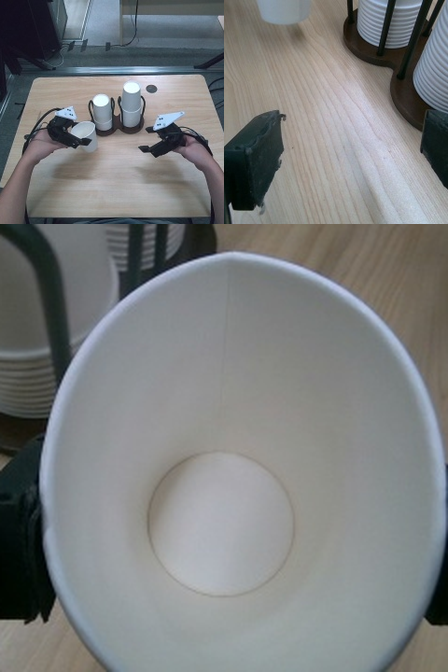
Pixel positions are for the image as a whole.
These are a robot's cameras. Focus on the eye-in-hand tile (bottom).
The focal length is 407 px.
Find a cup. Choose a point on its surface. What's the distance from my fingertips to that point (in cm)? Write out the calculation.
Where the fingertips would meet: pixel (209, 455), depth: about 11.2 cm
Cup: pixel (245, 467), depth: about 14.0 cm
Ahead = object depth - fingertip depth = 14.0 - 11.2 = 2.8 cm
Right of the fingertips: about 1.5 cm
Down from the fingertips: about 0.5 cm
Distance = sqrt(ahead^2 + right^2 + down^2) = sqrt(2.8^2 + 1.5^2 + 0.5^2) = 3.2 cm
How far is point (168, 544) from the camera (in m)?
0.132
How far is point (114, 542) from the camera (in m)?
0.094
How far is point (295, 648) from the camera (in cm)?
7.6
